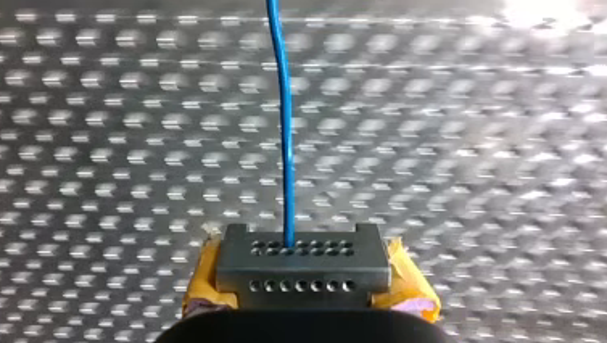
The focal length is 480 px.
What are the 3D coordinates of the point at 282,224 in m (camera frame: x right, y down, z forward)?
(-0.012, 0.029, 0.266)

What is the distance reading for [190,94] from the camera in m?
0.242

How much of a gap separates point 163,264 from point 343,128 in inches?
5.21

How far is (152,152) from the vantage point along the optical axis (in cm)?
25.5

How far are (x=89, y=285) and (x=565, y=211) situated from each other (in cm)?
27.1

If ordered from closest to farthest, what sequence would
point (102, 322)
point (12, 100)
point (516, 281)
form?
1. point (12, 100)
2. point (516, 281)
3. point (102, 322)

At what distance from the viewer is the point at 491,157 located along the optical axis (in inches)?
9.63

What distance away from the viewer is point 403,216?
0.259 m

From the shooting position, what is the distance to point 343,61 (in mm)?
232

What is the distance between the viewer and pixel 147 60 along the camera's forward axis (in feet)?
0.779

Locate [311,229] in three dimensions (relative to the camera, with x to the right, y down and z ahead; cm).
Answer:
(0.4, 3.2, 26.6)

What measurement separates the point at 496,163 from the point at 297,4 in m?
0.125

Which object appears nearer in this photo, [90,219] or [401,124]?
[401,124]

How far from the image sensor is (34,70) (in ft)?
0.796

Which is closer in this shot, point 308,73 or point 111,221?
point 308,73

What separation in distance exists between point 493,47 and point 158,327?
0.244 meters

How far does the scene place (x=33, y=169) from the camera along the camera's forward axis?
26.3cm

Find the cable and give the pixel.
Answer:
(287, 128)
